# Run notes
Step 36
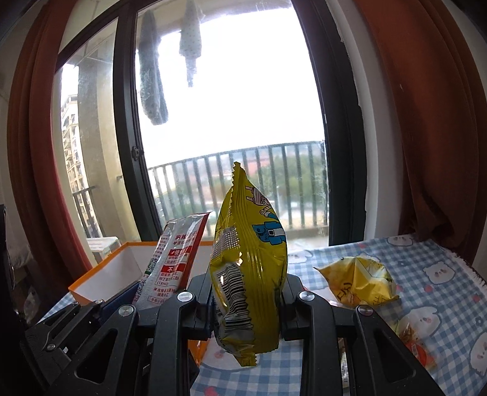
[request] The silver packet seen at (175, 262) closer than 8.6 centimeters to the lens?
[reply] no
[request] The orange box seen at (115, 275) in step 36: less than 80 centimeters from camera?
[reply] yes
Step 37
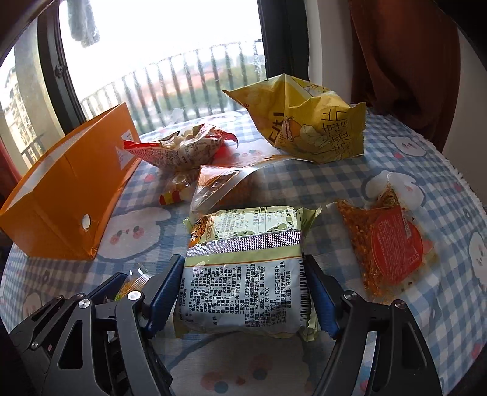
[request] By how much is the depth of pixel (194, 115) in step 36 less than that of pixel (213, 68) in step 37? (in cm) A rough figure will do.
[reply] 77 centimeters
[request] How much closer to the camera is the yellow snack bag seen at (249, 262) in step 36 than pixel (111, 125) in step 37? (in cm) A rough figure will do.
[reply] 12 centimeters
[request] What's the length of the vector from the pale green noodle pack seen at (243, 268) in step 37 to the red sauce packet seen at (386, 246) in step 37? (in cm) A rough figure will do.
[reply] 11 centimeters
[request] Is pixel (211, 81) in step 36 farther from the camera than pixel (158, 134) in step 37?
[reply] yes
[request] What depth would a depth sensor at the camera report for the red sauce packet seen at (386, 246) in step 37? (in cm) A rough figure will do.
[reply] 11 centimeters
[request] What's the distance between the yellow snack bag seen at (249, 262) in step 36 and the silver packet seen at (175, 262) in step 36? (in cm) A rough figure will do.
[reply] 9 centimeters
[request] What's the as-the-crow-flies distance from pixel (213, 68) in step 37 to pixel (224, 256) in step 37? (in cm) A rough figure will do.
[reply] 193 centimeters
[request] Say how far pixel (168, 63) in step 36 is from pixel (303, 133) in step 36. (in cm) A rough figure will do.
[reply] 59 centimeters
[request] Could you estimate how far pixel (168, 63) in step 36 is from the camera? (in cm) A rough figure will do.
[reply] 60 centimeters
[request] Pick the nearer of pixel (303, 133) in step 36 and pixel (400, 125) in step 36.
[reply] pixel (400, 125) in step 36
